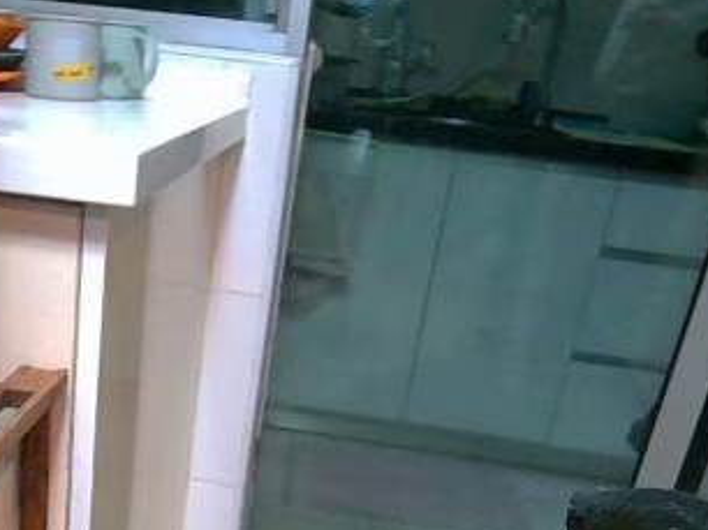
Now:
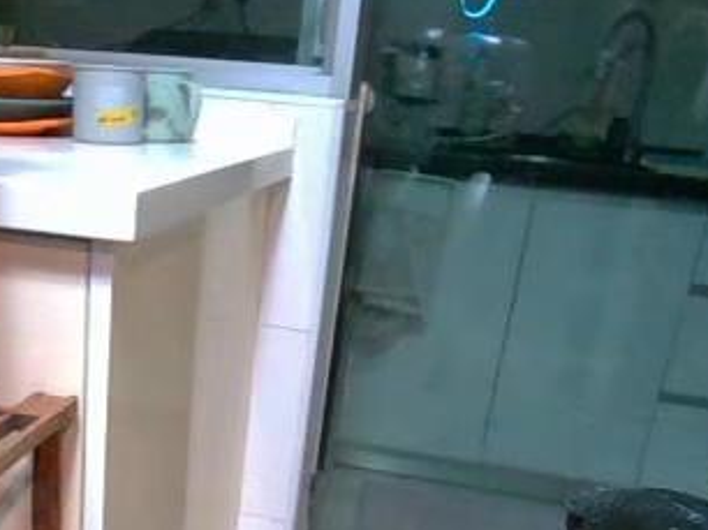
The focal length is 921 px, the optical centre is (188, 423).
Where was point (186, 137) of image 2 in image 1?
[140, 94]
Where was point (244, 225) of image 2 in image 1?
[197, 187]
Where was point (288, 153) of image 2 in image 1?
[243, 113]
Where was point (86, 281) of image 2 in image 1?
[78, 247]
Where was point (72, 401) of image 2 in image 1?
[63, 374]
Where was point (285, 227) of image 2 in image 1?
[237, 189]
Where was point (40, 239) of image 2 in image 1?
[23, 202]
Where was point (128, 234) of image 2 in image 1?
[128, 199]
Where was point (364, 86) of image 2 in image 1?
[313, 45]
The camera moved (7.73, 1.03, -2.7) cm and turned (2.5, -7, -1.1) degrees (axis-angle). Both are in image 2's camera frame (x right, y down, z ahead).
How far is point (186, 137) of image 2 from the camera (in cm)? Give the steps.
Same point in image 1: (140, 94)
Lens distortion: small
Corrected for the turn = (140, 94) rotated by (-2.5, 7, 1.1) degrees = (258, 138)
Disparity in x = 258 - 186 = 72 px
Pixels from centre = 258 - 188 = 70 px
Depth = (focal length * move right - pixels from centre * move ahead) / disparity = (921 * 7.73 - 70 * (-2.7)) / 72 = (7119.33 - (-189)) / 72 = 7308.33 / 72 = 101.5 cm
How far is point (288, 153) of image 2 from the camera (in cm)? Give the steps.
Same point in image 1: (243, 113)
Lens distortion: small
Corrected for the turn = (243, 113) rotated by (-2.5, 7, 1.1) degrees = (361, 155)
Disparity in x = 361 - 288 = 73 px
Pixels from centre = 361 - 188 = 173 px
Depth = (focal length * move right - pixels from centre * move ahead) / disparity = (921 * 7.73 - 173 * (-2.7)) / 73 = (7119.33 - (-467.1)) / 73 = 7586.43 / 73 = 103.9 cm
